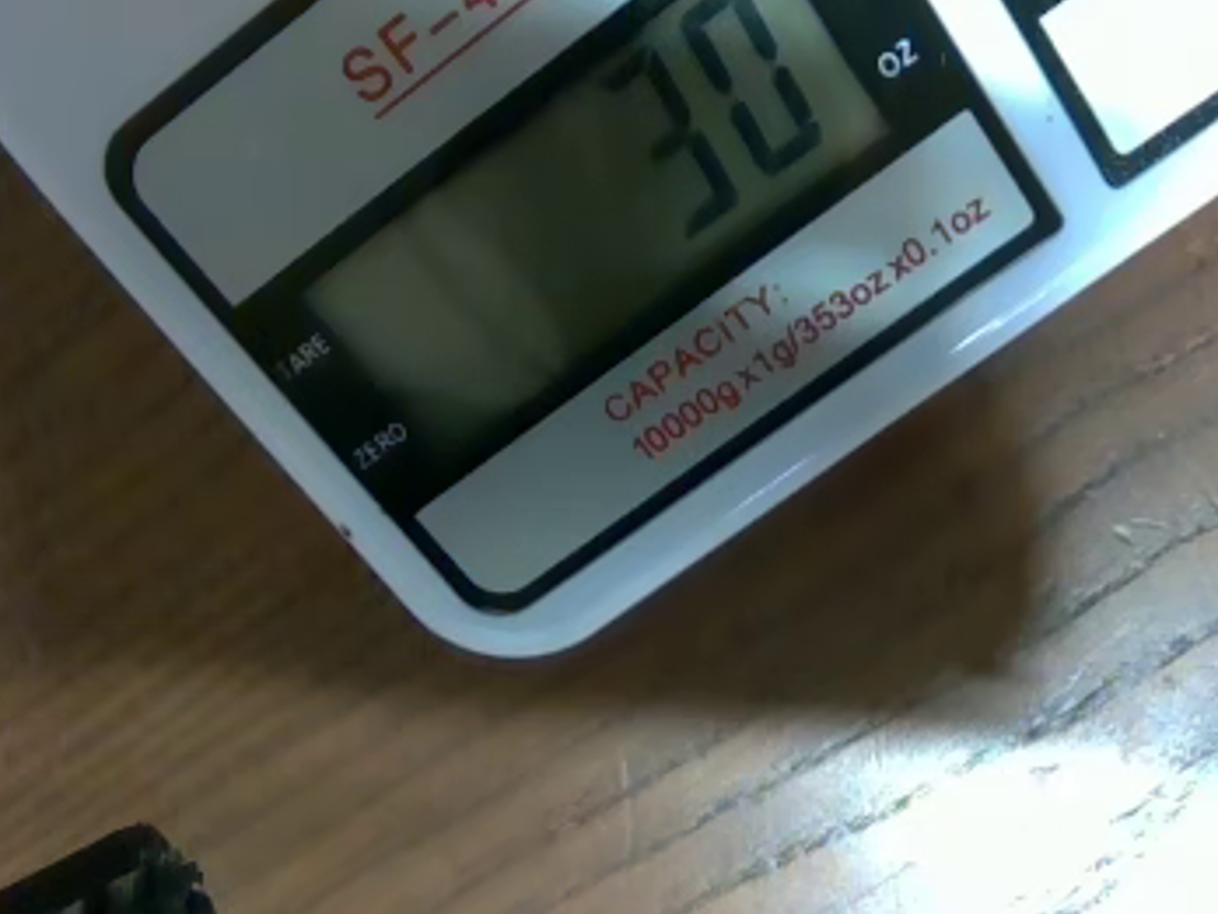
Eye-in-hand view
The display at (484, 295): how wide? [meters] 0.019m
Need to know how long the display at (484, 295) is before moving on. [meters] 0.051m
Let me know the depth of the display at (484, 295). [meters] 0.104m
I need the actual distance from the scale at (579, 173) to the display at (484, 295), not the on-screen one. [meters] 0.014m
